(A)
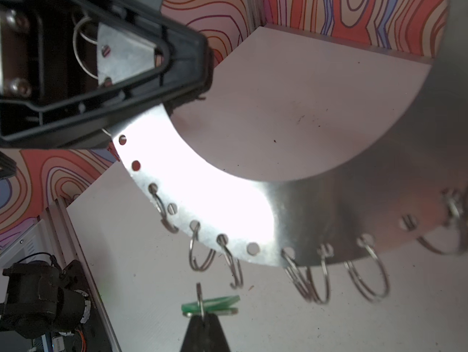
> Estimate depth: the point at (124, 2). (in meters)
0.082 m
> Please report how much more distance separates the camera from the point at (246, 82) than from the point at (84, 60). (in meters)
0.524 m
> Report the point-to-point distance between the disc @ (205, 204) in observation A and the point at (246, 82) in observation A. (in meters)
0.579 m
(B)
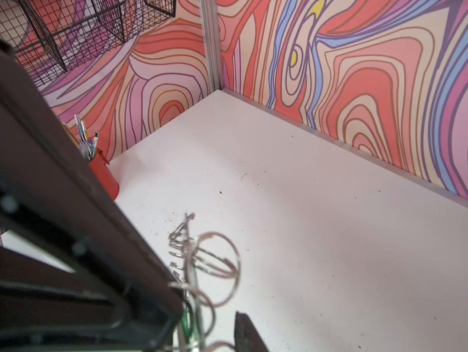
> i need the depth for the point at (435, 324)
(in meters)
0.371 m
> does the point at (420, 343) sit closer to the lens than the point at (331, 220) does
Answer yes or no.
yes
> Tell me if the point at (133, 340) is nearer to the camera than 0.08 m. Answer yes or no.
yes
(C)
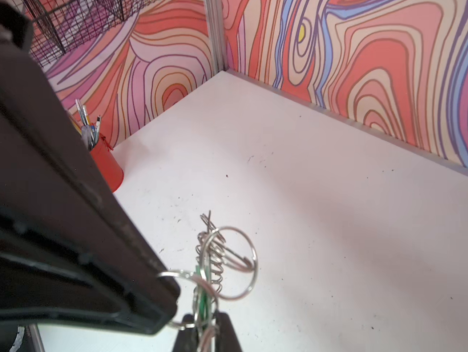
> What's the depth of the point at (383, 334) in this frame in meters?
0.344 m
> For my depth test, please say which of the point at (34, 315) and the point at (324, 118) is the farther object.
the point at (324, 118)
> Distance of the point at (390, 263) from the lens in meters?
0.400 m
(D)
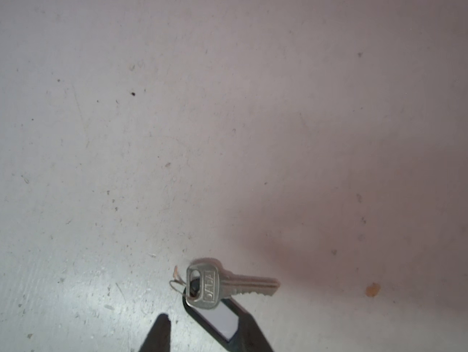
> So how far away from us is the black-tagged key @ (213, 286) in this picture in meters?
0.142 m
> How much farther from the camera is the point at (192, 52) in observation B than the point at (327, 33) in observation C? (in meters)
0.171 m
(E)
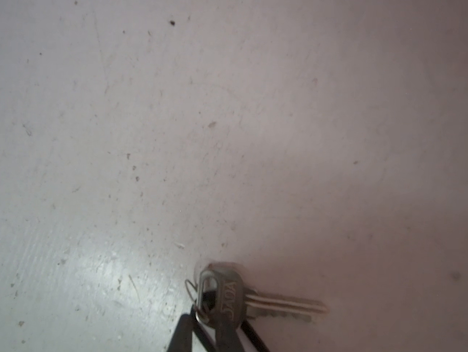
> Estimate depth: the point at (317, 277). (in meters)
0.104 m
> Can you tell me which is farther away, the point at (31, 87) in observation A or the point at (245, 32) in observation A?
the point at (245, 32) in observation A
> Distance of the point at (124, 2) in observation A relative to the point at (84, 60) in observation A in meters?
0.033 m
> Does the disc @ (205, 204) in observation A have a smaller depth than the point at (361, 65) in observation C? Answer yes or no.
yes
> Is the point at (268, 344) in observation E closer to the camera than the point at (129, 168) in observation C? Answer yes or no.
yes
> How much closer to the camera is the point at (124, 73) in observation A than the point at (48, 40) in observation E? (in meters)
0.026 m
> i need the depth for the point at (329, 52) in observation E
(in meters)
0.107 m
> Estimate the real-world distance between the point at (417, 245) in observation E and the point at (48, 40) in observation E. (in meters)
0.191 m
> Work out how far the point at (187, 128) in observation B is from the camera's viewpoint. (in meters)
0.697 m
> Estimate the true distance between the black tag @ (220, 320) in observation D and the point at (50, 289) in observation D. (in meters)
0.116 m
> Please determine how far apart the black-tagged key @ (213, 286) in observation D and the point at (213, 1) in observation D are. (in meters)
0.161 m
